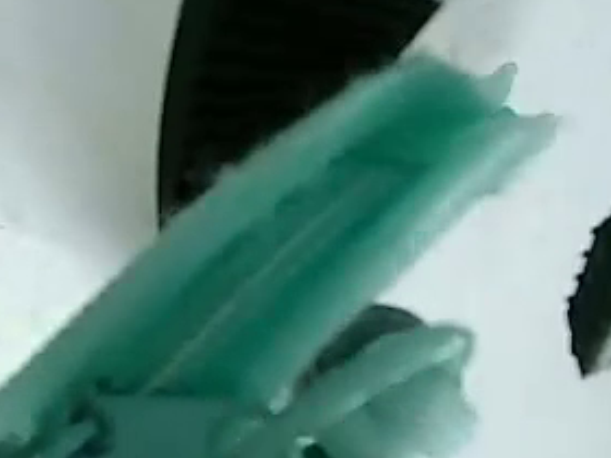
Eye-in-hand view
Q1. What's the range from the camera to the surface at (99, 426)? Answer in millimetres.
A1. 116 mm

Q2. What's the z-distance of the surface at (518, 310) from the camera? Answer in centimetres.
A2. 37 cm

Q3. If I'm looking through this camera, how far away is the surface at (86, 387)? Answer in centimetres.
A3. 12 cm

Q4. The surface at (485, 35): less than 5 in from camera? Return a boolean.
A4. false

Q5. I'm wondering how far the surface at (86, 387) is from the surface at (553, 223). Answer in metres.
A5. 0.26 m

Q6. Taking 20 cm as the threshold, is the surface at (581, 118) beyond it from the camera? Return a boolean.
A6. true

